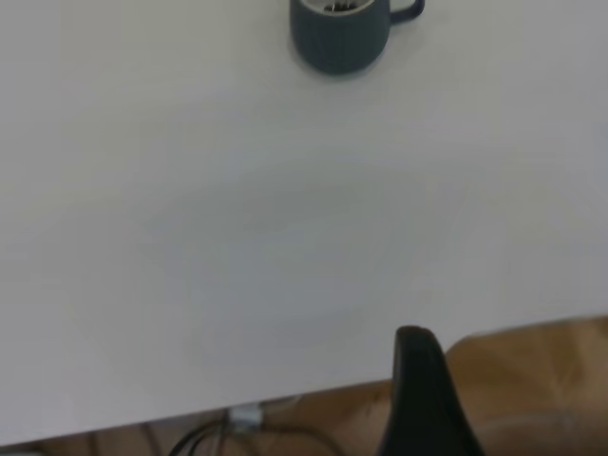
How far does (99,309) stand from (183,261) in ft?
0.261

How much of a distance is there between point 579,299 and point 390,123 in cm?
21.8

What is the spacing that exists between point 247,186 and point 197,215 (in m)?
0.051

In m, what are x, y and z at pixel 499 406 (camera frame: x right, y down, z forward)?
(0.163, 0.148, 0.507)

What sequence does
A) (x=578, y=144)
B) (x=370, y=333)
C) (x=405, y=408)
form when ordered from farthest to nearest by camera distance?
(x=578, y=144) → (x=370, y=333) → (x=405, y=408)

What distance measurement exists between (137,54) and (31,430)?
13.91 inches

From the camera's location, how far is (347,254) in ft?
1.619

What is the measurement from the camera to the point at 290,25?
21.13 inches

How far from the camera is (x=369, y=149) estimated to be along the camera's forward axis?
524 mm

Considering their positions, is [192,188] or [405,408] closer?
[405,408]

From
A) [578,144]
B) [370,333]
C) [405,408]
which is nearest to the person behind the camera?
[405,408]

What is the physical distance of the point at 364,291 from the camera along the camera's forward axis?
0.482 m

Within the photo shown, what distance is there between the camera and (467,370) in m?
0.481

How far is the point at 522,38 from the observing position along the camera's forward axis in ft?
1.815

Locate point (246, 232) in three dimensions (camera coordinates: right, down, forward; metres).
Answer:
(-0.056, -0.002, 0.506)

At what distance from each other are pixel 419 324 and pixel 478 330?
0.046 metres

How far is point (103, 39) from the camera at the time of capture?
1.911ft

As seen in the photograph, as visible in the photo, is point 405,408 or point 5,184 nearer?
point 405,408

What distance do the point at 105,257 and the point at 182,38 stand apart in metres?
0.231

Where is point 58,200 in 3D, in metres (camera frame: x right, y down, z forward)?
(-0.226, -0.031, 0.527)

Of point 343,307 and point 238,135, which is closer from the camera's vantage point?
point 343,307

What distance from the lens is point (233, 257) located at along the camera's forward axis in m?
0.499

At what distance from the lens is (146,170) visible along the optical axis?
20.91 inches
